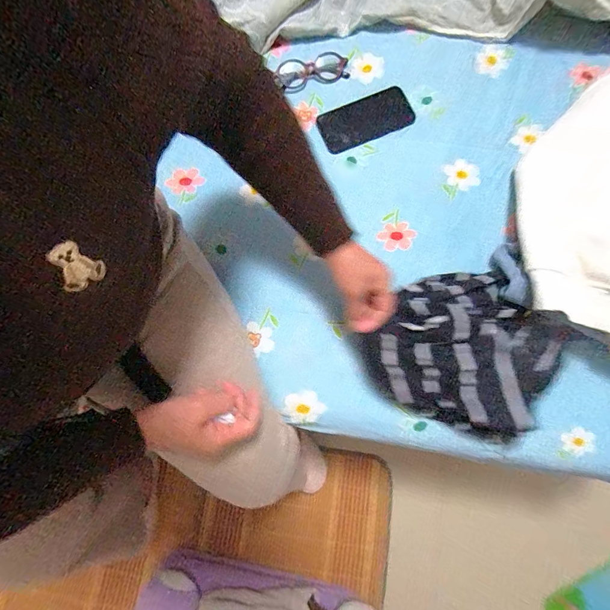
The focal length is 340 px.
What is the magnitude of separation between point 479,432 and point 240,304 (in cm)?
38.1

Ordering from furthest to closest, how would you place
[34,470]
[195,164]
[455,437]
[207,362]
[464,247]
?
[195,164] > [464,247] > [455,437] > [207,362] > [34,470]

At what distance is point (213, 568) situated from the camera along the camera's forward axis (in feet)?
2.784

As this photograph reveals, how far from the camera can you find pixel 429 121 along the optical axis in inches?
24.23

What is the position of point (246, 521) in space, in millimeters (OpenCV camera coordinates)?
(-165, 609, 970)

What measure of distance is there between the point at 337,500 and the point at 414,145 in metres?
0.894

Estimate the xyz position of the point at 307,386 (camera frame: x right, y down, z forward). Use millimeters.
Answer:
(3, 118, 497)

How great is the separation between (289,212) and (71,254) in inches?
10.29

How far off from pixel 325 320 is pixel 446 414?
207mm

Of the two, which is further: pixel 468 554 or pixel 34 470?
pixel 468 554

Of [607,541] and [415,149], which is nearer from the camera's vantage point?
[415,149]

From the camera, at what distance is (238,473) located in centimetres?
43.9

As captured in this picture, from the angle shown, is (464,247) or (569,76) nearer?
(464,247)

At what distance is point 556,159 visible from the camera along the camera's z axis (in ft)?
1.804

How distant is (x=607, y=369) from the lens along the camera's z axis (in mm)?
501

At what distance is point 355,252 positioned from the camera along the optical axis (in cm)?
41.2

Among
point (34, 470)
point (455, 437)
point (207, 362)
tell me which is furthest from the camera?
point (455, 437)

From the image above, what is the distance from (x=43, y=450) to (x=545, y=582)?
49.48 inches

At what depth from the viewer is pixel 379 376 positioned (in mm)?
496

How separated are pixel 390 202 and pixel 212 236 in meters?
0.302

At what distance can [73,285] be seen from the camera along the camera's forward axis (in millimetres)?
207

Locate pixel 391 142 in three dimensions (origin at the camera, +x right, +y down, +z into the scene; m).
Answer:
(0.153, -0.286, 0.608)

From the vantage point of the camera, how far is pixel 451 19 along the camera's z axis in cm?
63.5
